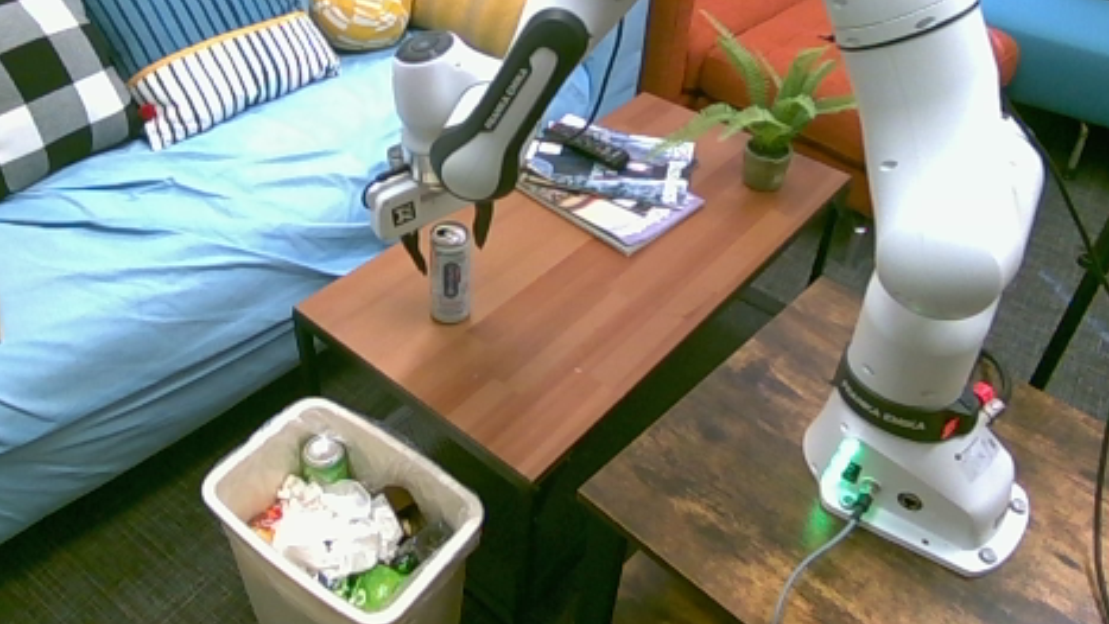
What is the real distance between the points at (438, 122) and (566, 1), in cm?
25.4
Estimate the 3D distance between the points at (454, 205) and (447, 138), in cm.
23.1
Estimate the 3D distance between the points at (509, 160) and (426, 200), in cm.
22.8
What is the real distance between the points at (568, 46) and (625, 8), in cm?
6.8
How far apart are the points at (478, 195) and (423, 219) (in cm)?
20.4
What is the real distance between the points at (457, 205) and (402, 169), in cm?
10.1
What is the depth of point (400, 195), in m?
1.15
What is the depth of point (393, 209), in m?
1.16
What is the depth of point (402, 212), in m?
1.17
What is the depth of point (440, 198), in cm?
119.2
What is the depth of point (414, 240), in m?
1.23
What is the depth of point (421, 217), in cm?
119.5
